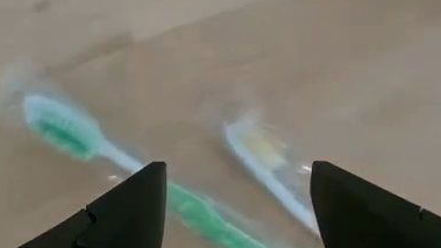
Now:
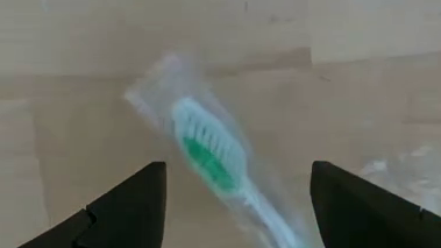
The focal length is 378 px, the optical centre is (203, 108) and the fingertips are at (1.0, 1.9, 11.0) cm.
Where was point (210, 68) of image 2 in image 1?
[46, 66]
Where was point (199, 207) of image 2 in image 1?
[65, 173]
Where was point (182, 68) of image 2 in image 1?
[23, 72]
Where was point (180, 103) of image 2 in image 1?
[28, 99]
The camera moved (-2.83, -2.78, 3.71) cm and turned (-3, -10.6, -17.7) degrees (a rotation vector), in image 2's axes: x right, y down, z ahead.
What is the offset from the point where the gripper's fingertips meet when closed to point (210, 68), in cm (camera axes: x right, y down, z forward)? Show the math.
Match in image 1: (46, 66)
Lens distortion: small
With the camera's turn undone = (46, 66) rotated by (3, 10.6, 17.7) degrees = (143, 15)
Parallax in x = 143 - 210 = -67 px
Pixels from centre = 143 - 203 = -60 px
Depth = (focal length × move right - pixels from centre × move ahead) / parallax = (378 × (-2.83) - (-60) × 3.71) / (-67) = (-1069.74 - (-222.6)) / (-67) = -847.14 / (-67) = 12.6 cm
Right of the camera = (x - centre x) × depth / focal length = (210 - 203) × 12.6 / 378 = 0.2 cm
Down from the camera = (y - centre y) × depth / focal length = (68 - 108) × 12.6 / 378 = -1.3 cm
Offset = (right, down, depth) - fingertips = (0.2, -1.3, 12.6) - (1.0, 1.9, 11.0) = (-0.8, -3.2, 1.6) cm
Would closing now pinch that exact spot? no
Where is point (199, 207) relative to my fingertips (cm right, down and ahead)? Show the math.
Match in image 1: (65, 173)
Lens distortion: small
With the camera's turn undone = (65, 173) rotated by (3, 10.6, 17.7) degrees = (130, 118)
Parallax in y = 118 - 207 = -89 px
Pixels from centre = 118 - 108 = 10 px
Depth = (focal length × move down - pixels from centre × move ahead) / parallax = (378 × (-2.78) - 10 × 3.71) / (-89) = (-1050.84 - 37.1) / (-89) = -1087.94 / (-89) = 12.2 cm
Right of the camera = (x - centre x) × depth / focal length = (199 - 203) × 12.2 / 378 = -0.1 cm
Down from the camera = (y - centre y) × depth / focal length = (207 - 108) × 12.2 / 378 = 3.2 cm
Offset = (right, down, depth) - fingertips = (-0.1, 3.2, 12.2) - (1.0, 1.9, 11.0) = (-1.1, 1.3, 1.2) cm
Would closing now pinch that exact spot? maybe
